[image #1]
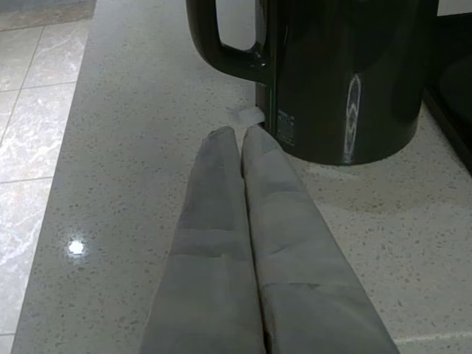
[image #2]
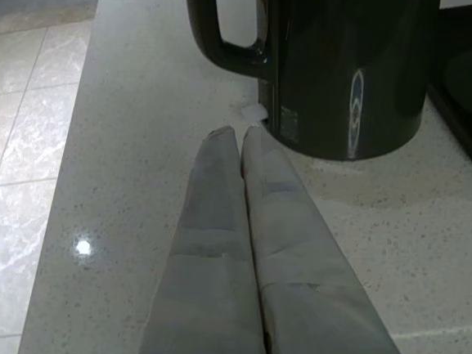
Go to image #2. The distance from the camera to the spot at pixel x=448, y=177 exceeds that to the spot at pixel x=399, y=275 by 6.4 cm.
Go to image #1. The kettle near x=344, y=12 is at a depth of 38.3 cm.
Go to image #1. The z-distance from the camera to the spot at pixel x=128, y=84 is 59.9 cm.
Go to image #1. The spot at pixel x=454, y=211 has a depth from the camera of 42.1 cm.
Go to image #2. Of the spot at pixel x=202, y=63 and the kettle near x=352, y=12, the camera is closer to the kettle near x=352, y=12.
